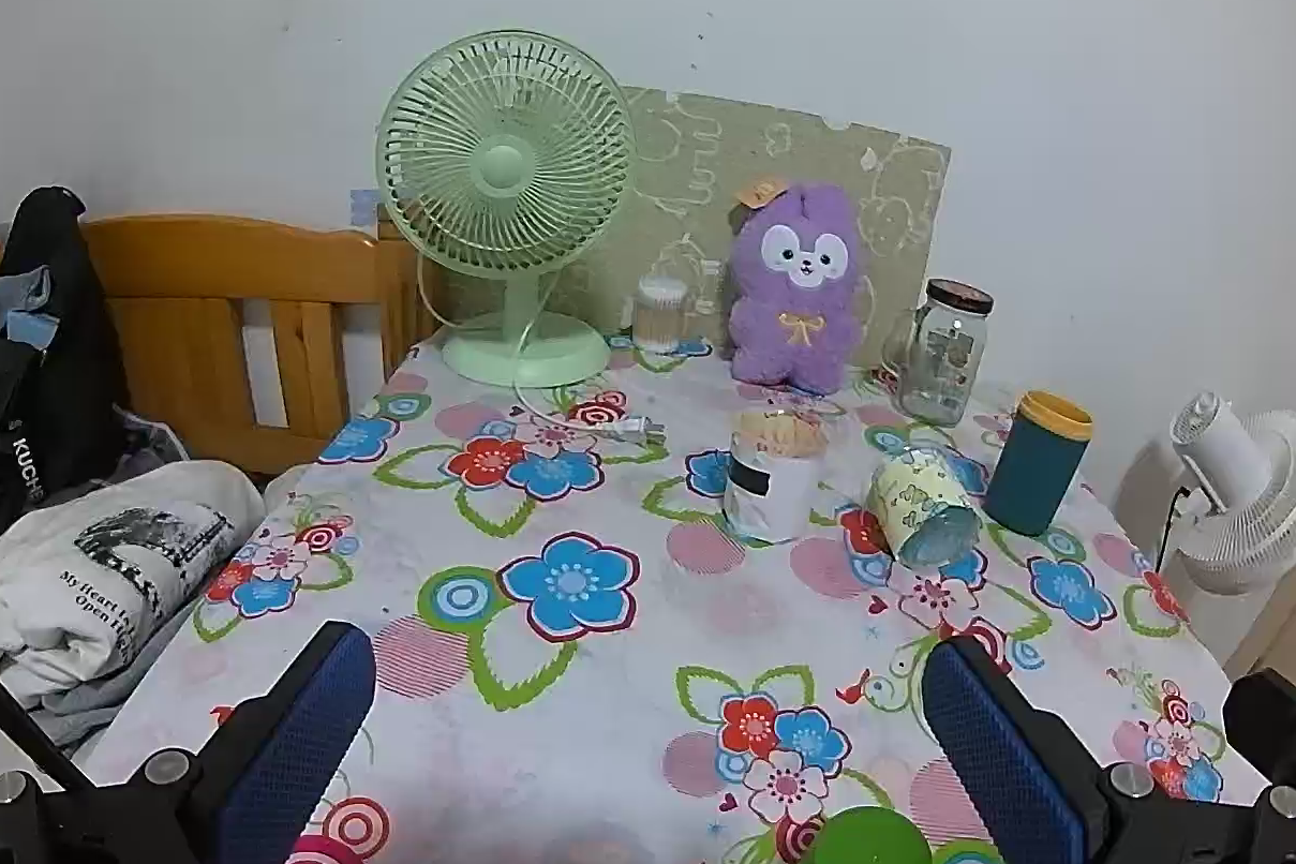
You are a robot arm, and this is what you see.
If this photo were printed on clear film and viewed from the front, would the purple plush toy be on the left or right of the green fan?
Right.
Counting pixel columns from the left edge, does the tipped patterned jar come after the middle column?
Yes.
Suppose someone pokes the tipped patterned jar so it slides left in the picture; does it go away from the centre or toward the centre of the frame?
Toward the centre.
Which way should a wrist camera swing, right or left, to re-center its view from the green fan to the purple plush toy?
Right.
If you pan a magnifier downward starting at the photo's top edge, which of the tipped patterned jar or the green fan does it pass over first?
The green fan.
